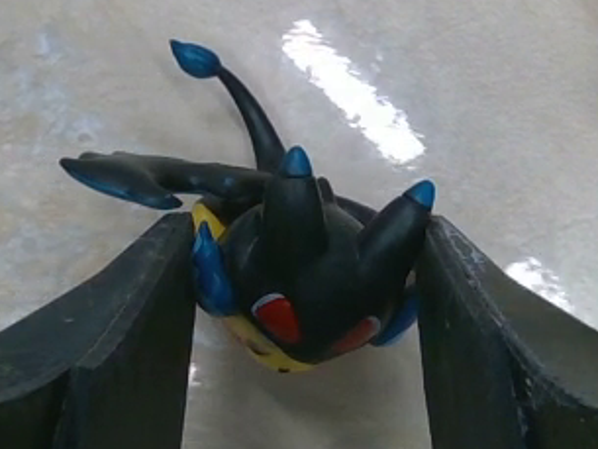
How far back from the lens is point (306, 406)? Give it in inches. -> approx. 7.4 inches
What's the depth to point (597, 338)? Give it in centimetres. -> approx. 8.9 centimetres
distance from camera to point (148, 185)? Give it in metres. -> approx. 0.152 metres
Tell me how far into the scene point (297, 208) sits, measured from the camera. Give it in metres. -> approx. 0.130 metres
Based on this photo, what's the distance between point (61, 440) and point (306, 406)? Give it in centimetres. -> approx. 12.4 centimetres
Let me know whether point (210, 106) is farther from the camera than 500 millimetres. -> no
